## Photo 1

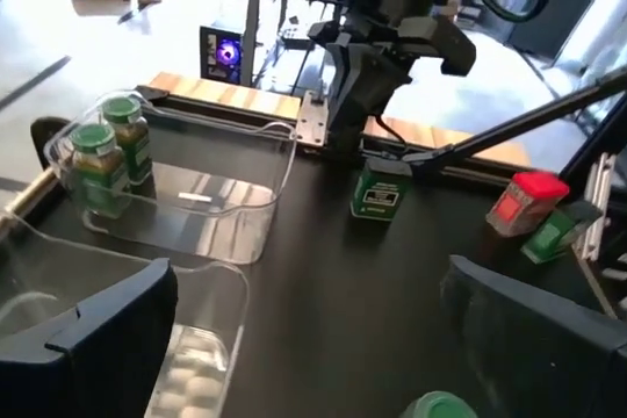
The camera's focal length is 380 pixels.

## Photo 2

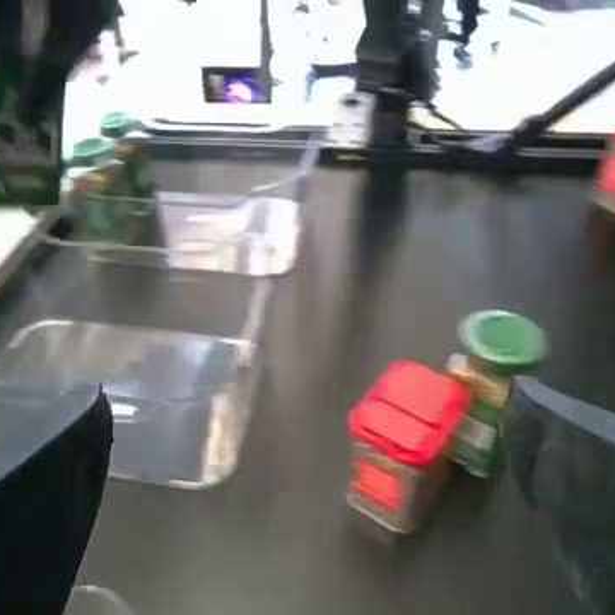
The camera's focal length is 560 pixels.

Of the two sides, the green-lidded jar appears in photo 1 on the left.
